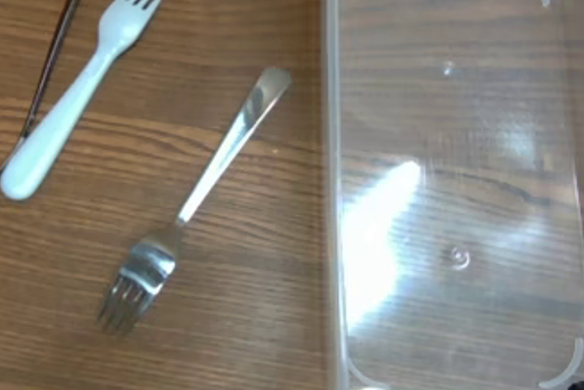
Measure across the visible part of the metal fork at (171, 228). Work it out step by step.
True size ≈ 18.5 cm
Opposite edges: (105, 331), (275, 69)
Size in the image = sqrt((275 - 105)^2 + (331 - 69)^2) = 312 px
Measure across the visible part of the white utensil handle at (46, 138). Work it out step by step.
True size ≈ 10.4 cm
Opposite edges: (9, 195), (106, 50)
Size in the image = sqrt((106 - 9)^2 + (195 - 50)^2) = 174 px
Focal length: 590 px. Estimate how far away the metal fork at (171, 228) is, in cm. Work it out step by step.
Depth = focal length * true size / size in the image = 590 * 18.5 / 312 = 35.0 cm
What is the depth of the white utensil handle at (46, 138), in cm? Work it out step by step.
Depth = focal length * true size / size in the image = 590 * 10.4 / 174 = 35.3 cm
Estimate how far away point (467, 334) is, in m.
0.343
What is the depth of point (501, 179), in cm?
36.4
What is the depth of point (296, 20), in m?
0.376
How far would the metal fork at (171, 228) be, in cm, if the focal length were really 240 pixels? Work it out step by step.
Depth = focal length * true size / size in the image = 240 * 18.5 / 312 = 14.2 cm
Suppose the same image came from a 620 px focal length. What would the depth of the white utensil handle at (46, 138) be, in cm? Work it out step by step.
Depth = focal length * true size / size in the image = 620 * 10.4 / 174 = 37.1 cm
